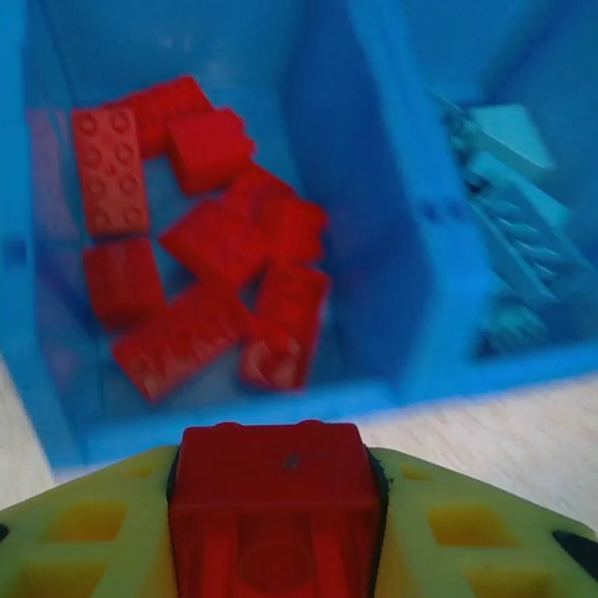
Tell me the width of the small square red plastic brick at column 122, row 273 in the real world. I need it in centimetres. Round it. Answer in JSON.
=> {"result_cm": 3}
